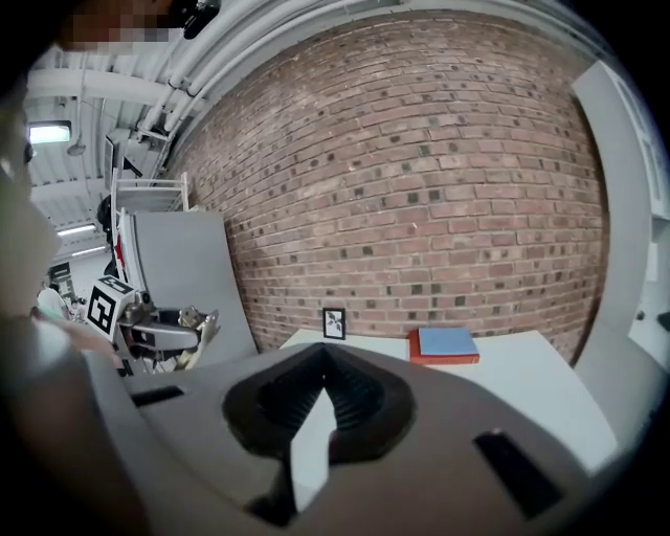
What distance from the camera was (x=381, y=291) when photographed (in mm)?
638

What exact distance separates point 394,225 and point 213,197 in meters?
1.175

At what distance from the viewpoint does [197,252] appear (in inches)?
26.51

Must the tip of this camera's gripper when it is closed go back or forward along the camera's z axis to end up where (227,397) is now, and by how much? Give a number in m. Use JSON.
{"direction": "back", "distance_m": 0.062}

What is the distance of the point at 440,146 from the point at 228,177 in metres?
1.115

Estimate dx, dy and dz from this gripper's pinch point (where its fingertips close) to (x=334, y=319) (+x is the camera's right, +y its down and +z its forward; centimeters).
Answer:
(3.0, 19.5, 62.0)

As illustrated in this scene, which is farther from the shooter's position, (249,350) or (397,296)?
(249,350)

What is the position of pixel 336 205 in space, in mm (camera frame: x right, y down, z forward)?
(29, -254, 626)

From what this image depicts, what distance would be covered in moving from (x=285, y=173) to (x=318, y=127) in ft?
0.855

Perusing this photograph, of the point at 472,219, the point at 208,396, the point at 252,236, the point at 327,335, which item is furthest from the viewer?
the point at 252,236

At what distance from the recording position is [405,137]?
0.459 m

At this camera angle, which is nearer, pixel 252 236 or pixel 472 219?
pixel 472 219

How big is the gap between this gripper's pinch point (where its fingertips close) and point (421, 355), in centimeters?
55.3

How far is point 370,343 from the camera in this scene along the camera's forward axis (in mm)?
648

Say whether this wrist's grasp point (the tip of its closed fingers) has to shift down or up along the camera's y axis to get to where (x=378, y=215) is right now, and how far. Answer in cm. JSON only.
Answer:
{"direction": "up", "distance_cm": 25.2}

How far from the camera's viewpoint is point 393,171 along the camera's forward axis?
512 mm

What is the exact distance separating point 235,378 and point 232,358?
1.056 meters

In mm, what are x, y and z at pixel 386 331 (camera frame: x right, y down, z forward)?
(259, 290, 666)

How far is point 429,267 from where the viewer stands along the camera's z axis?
0.544 meters

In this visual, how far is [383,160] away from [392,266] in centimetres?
40.9

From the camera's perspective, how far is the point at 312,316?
0.806 m

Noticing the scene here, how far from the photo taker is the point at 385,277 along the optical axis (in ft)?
2.030

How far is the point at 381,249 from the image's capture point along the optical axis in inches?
23.62

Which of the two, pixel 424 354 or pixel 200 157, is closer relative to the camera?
pixel 424 354

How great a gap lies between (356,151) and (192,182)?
1.391 m

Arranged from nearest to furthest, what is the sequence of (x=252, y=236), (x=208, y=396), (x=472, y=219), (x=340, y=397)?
(x=208, y=396)
(x=340, y=397)
(x=472, y=219)
(x=252, y=236)

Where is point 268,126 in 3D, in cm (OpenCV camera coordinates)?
(-32.2, -74.7, 64.2)
